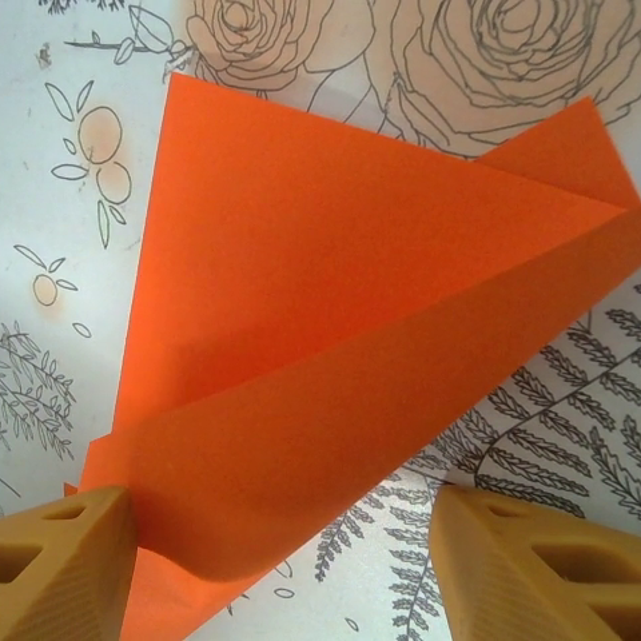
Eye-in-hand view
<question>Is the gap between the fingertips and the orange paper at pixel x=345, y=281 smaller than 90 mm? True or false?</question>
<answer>True.</answer>
